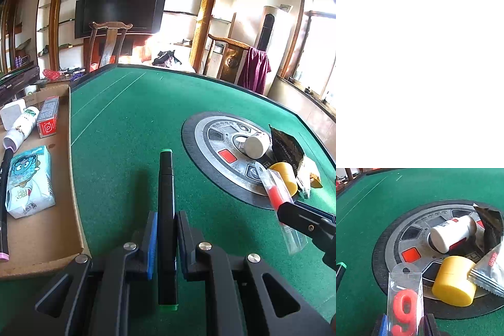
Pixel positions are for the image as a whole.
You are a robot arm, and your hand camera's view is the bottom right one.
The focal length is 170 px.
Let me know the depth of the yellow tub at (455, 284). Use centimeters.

13.5 cm

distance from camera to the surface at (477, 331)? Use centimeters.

13.6 cm

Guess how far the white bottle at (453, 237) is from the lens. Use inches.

7.6 in

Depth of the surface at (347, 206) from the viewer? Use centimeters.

41.5 cm

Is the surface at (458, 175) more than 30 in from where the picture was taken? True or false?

false

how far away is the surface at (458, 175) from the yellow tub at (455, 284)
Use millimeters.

374 mm

